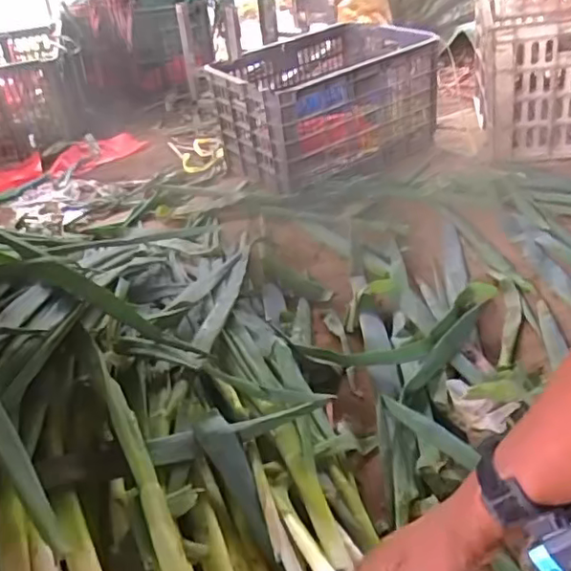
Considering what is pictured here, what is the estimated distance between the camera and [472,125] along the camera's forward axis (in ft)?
4.911

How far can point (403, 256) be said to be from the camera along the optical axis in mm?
1082

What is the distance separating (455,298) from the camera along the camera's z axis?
37.19 inches

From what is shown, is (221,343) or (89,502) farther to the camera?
(221,343)

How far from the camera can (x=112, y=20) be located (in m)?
1.629

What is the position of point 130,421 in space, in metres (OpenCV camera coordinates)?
(-0.171, 0.149, 0.660)

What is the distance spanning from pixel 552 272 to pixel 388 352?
0.363 m

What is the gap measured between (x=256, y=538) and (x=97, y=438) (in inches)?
8.05

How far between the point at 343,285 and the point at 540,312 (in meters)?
0.317

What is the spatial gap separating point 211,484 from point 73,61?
1.287 m

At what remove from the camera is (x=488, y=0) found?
5.059ft

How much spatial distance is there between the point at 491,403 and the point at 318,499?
0.856 feet

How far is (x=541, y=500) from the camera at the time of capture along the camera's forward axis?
1.491 feet

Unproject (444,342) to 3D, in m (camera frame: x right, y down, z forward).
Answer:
(0.228, 0.081, 0.870)

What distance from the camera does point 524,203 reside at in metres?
1.188

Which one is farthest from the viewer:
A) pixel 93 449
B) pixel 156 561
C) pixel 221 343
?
pixel 221 343

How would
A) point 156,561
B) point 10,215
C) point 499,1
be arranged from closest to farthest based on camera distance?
point 156,561 < point 10,215 < point 499,1

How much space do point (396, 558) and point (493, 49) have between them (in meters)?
1.041

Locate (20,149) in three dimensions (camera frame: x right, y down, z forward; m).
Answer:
(-0.710, -0.365, 1.553)

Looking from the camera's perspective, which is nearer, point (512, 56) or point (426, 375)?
point (426, 375)

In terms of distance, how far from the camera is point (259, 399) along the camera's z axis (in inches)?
29.97

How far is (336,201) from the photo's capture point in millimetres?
1252

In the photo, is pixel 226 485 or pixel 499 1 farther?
pixel 499 1
